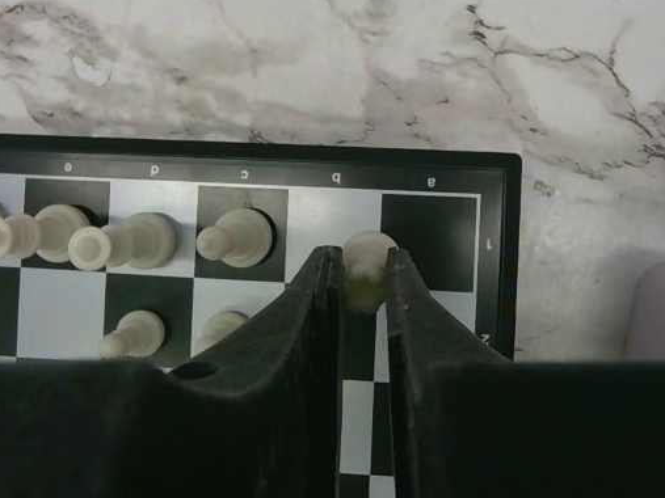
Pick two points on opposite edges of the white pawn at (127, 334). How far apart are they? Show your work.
Physical size ≈ 2.0 cm
Endpoints: (107, 335), (165, 333)
Size in the image = √((165 − 107)² + (335 − 333)²) = 58 px
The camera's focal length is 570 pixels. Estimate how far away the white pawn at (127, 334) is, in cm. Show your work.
Distance from the camera = focal length × physical size ÷ size in the image = 570 × 2.0 ÷ 58 = 19.7 cm
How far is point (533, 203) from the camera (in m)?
0.205
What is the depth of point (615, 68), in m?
0.204
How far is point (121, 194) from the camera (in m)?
0.197
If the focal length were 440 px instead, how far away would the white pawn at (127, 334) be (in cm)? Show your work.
Distance from the camera = focal length × physical size ÷ size in the image = 440 × 2.0 ÷ 58 = 15.2 cm
